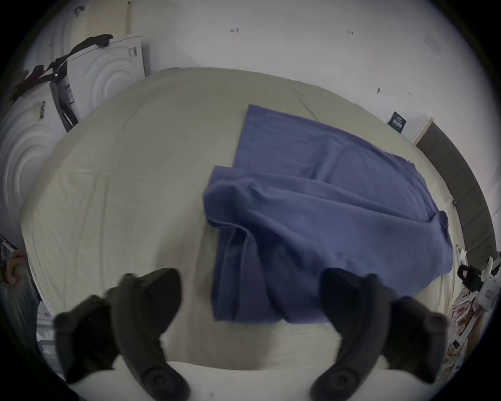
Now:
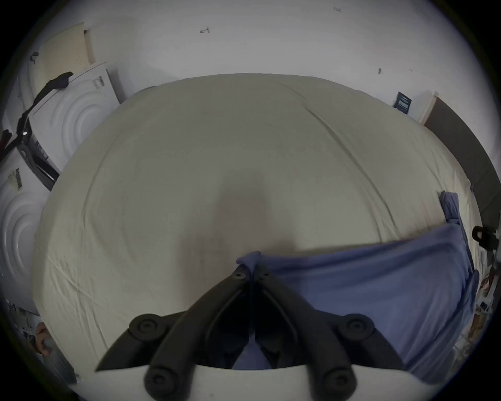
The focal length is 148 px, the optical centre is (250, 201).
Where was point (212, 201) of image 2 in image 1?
[228, 124]
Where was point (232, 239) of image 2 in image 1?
[238, 139]
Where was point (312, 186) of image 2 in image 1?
[290, 130]
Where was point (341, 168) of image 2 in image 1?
[313, 129]
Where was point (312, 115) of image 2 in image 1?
[302, 104]
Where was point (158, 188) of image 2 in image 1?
[192, 117]
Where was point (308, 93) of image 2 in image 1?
[305, 94]
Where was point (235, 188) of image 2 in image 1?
[243, 122]
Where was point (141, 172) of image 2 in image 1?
[179, 110]
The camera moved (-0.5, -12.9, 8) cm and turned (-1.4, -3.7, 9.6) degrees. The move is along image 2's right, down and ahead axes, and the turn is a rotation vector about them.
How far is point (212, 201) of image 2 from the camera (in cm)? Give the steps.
Match in image 1: (228, 124)
Lens distortion: too large to triangulate
Depth ≈ 15.0 cm
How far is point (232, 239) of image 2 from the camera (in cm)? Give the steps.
Match in image 1: (238, 139)
Lens distortion: small
With the camera's turn undone = (238, 139) rotated by (1.4, 3.7, -9.6) degrees = (237, 137)
Parallax in y = 137 - 239 = -102 px
Pixels from centre = 137 - 201 = -64 px
Depth = (focal length * move down - pixels from centre * move ahead) / parallax = (148 * (-12.9) - (-64) * 8) / (-102) = (-1909.2 - (-512)) / (-102) = -1397.2 / (-102) = 13.7 cm
